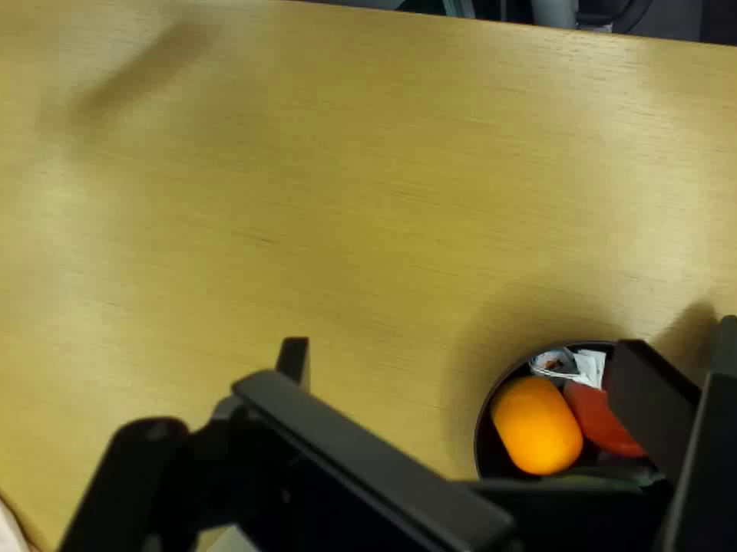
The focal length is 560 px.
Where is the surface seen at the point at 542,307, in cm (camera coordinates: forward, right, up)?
(47.7, 14.6, -2.7)

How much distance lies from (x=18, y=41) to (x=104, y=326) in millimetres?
273

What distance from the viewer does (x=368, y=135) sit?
474mm

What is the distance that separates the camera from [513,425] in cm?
42.9

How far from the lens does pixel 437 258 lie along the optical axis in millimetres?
484

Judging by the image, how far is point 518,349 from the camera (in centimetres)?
48.7

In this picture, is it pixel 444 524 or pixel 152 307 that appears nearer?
pixel 444 524

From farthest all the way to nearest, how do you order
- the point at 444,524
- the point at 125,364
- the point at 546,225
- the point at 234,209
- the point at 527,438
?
1. the point at 125,364
2. the point at 234,209
3. the point at 546,225
4. the point at 527,438
5. the point at 444,524

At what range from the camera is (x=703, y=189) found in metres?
0.441

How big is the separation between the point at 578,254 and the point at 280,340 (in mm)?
270

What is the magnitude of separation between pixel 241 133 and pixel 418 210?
16.9 cm

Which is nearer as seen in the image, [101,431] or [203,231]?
[203,231]

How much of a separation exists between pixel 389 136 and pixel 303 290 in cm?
15.5

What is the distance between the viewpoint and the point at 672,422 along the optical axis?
0.134 meters

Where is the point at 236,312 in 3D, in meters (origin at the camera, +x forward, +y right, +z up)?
(0.522, -0.124, -0.034)

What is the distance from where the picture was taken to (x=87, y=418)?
0.570 m

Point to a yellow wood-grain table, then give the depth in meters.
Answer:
(323, 192), 0.489 meters

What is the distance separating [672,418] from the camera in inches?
5.30
